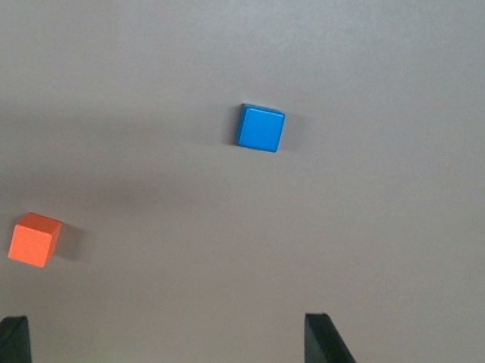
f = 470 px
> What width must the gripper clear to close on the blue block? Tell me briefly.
The blue block: about 5.3 cm.
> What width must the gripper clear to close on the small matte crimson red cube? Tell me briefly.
The small matte crimson red cube: about 5.5 cm.
